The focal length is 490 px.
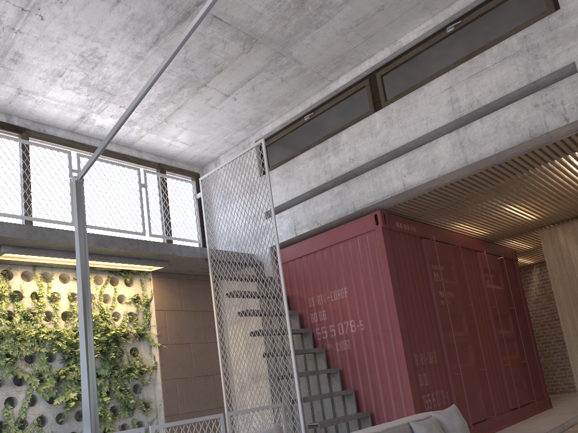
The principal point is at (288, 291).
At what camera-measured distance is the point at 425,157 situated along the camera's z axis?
5.73 meters

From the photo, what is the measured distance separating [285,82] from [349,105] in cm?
90

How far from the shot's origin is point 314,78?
6590mm

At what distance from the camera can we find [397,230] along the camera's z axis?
6504mm

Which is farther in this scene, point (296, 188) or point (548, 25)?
point (296, 188)

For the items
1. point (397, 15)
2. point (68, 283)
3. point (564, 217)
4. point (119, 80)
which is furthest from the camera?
point (564, 217)

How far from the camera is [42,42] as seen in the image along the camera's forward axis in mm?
5283

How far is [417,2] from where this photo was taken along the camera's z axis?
548cm

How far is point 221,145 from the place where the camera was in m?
8.03

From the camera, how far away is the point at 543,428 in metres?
6.98

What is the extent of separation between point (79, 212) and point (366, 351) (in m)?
4.10

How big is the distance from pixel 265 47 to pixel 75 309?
4048 mm

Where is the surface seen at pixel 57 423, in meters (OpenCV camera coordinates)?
(-2.89, 1.65, 6.19)

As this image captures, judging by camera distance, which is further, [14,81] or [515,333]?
[515,333]

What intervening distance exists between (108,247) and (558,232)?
7.11 meters

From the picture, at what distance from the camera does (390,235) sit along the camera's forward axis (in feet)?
21.0

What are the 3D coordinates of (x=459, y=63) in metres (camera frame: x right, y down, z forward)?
(1.92, -2.55, 5.56)

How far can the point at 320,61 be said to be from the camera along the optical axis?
626 centimetres

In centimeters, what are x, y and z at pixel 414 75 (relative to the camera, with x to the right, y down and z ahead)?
(152, -261, 599)

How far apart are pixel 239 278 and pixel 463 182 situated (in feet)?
10.6

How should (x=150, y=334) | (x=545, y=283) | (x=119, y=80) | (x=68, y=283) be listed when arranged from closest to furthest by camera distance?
(x=119, y=80) < (x=68, y=283) < (x=150, y=334) < (x=545, y=283)

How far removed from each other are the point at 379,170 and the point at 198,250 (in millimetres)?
2665

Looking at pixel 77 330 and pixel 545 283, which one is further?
pixel 545 283
